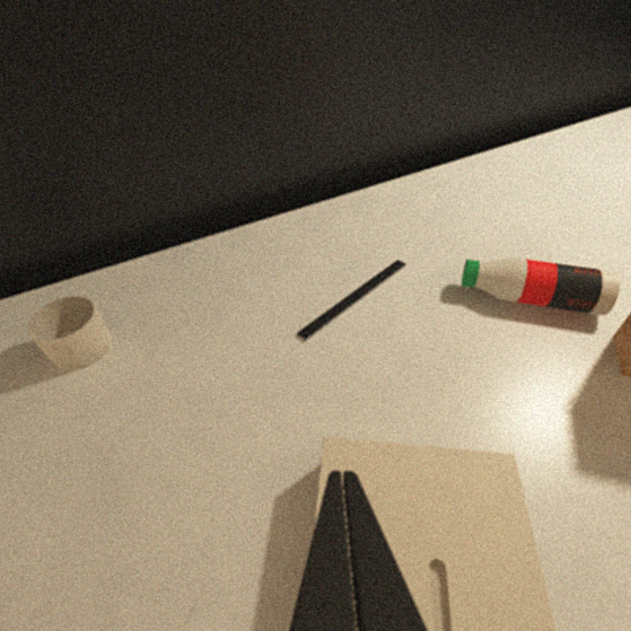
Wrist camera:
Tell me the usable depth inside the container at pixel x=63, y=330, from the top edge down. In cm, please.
4 cm
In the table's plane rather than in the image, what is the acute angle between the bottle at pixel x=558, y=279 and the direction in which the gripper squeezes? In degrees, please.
16°
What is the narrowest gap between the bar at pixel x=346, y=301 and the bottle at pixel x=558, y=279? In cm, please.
7 cm
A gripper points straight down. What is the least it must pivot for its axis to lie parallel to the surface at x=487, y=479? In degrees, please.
90°
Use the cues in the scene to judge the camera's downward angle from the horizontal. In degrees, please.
46°
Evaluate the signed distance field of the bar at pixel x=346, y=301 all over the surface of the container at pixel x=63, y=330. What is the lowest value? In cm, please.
20 cm
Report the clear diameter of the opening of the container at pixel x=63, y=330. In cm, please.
6 cm
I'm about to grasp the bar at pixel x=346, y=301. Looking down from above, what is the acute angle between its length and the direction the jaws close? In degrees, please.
44°
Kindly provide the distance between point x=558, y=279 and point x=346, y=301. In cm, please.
21 cm
